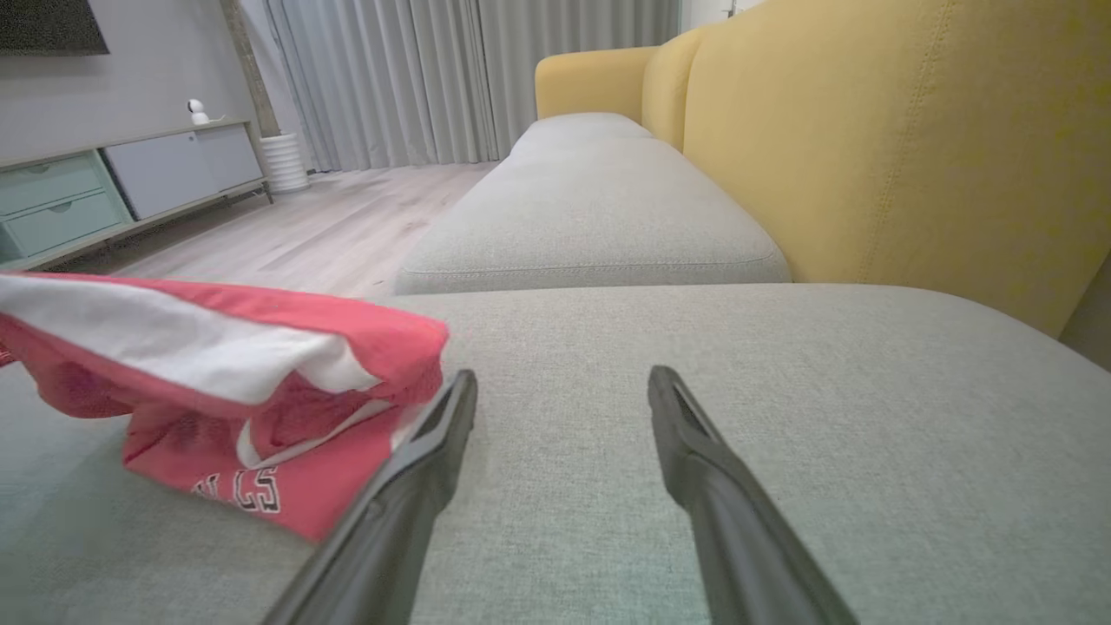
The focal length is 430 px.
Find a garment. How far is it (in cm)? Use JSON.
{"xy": [267, 380], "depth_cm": 16.6}
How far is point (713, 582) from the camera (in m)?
0.068
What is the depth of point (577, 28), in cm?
300.5
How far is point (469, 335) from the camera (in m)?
0.317
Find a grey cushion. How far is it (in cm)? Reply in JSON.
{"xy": [912, 419], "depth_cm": 22.1}
